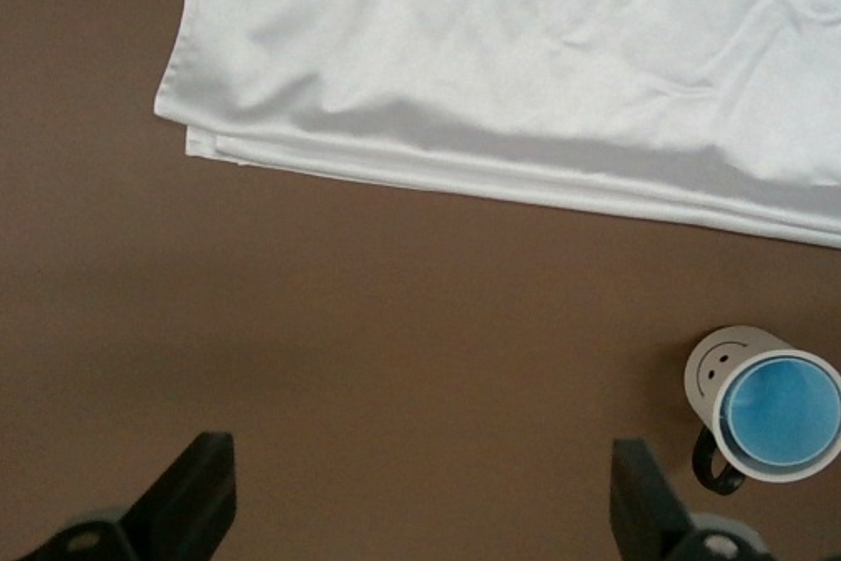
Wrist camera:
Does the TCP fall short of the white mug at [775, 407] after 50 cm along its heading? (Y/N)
N
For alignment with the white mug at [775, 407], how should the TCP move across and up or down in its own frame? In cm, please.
23.3 cm right; 9.5 cm down
